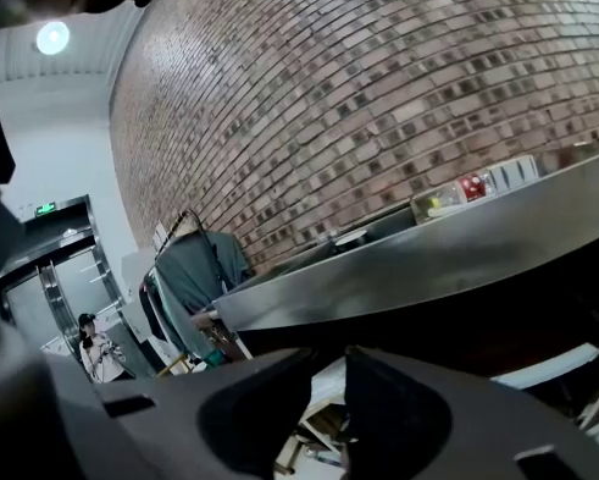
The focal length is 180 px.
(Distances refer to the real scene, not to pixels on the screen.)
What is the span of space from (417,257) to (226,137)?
1096mm

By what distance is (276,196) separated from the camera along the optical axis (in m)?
0.861

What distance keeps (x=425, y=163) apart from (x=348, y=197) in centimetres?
30.5

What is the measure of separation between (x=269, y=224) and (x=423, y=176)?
0.714 metres

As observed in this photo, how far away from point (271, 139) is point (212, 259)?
0.625 metres

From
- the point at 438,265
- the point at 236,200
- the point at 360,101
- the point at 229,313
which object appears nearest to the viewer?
the point at 438,265

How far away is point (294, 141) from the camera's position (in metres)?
0.737

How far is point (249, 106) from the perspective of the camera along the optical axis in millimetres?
805

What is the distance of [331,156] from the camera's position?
2.223 ft

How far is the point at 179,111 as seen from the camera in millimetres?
1111

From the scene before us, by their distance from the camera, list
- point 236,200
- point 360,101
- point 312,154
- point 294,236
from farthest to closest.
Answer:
1. point 236,200
2. point 294,236
3. point 312,154
4. point 360,101

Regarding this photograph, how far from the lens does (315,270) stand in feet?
0.726

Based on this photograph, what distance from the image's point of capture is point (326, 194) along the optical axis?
73.1cm

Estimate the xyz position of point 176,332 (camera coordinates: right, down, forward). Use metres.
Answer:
(-0.784, 0.553, 0.980)

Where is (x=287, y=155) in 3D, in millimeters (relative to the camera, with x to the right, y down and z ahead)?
(-59, -365, 773)

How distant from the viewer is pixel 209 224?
1.210 meters

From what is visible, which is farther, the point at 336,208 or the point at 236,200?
the point at 236,200

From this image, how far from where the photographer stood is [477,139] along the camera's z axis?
394mm

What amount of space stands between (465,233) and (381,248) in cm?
8.2

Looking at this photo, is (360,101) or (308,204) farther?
(308,204)

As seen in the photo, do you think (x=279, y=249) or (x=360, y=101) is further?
(x=279, y=249)

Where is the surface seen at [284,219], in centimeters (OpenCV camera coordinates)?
(-7.0, -9.8, 87.2)

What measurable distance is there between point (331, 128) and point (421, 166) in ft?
1.185
